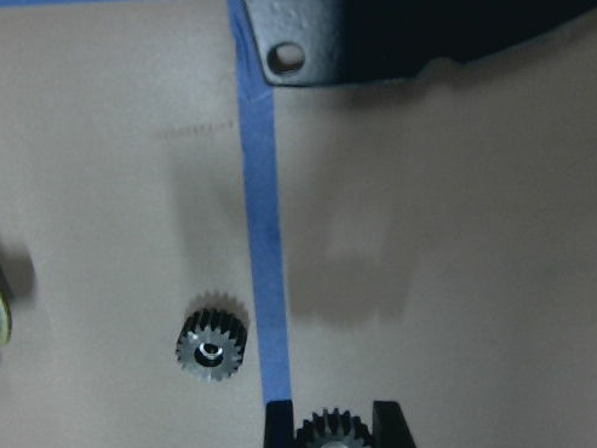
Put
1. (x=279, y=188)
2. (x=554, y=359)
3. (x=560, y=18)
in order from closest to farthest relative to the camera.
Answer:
(x=560, y=18)
(x=279, y=188)
(x=554, y=359)

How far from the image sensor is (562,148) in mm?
163

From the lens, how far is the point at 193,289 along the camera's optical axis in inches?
7.09

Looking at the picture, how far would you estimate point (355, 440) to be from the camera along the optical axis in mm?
145

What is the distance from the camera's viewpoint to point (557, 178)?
16.6 cm

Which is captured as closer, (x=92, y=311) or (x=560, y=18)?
(x=560, y=18)

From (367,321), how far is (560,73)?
93mm

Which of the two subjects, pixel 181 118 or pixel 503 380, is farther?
pixel 503 380

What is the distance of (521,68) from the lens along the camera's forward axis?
15.4 centimetres

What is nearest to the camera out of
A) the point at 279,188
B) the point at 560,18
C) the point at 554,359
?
the point at 560,18

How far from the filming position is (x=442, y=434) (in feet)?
0.66

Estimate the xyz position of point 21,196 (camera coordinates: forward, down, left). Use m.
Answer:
(0.168, -0.008, 0.084)

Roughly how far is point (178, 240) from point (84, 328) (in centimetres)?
4.7

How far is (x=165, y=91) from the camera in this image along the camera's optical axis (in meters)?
0.16

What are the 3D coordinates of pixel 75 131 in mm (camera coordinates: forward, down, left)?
(161, -27, 64)

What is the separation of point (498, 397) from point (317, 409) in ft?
0.21

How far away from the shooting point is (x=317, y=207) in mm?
169

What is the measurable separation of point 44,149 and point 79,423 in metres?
0.10

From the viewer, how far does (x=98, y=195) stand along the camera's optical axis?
168 mm

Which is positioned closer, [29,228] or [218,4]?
[218,4]

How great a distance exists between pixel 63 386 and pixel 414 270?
12.7cm

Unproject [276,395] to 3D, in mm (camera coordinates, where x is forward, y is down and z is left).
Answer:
(196, 60, 8)

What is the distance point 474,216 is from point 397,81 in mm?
47
